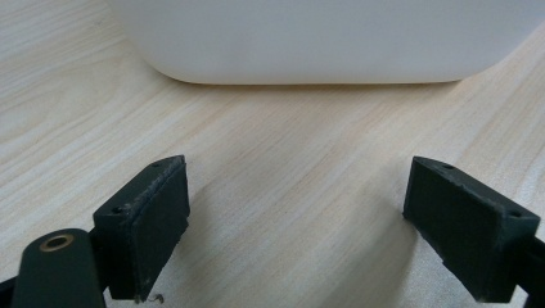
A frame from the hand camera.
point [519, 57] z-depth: 18.4 cm.
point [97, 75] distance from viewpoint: 17.6 cm.
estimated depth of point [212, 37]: 13.2 cm.
